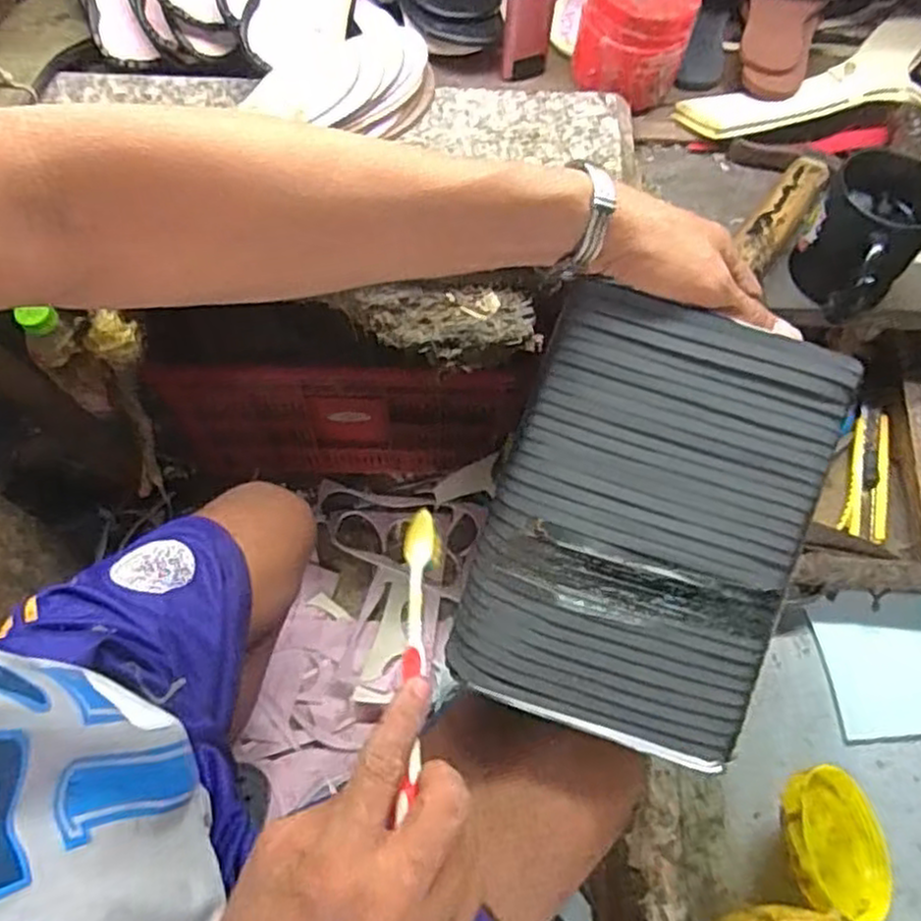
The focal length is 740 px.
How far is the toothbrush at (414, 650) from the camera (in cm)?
37.7
